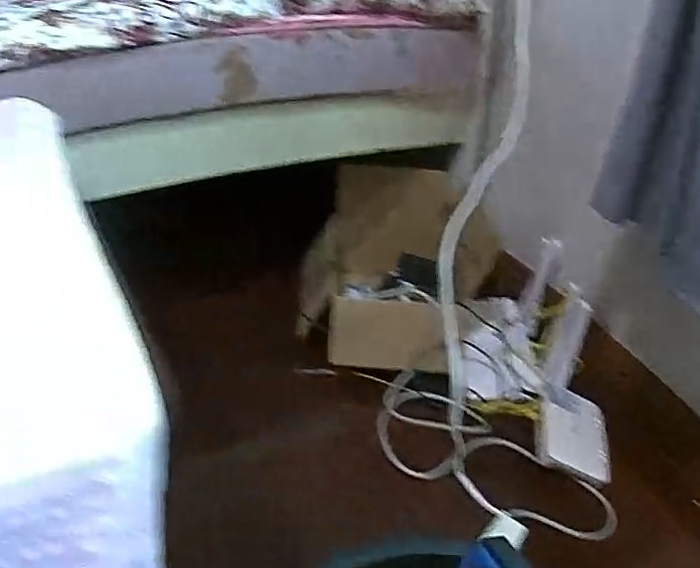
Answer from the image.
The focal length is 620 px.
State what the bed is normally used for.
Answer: Sleeping or resting
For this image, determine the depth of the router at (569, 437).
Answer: 79.8 cm
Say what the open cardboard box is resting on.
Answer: The floor
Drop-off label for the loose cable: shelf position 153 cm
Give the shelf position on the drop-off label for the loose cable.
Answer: The shelf position for the loose cable is 153 cm.
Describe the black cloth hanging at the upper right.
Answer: The hanging cloth is grey, not black.
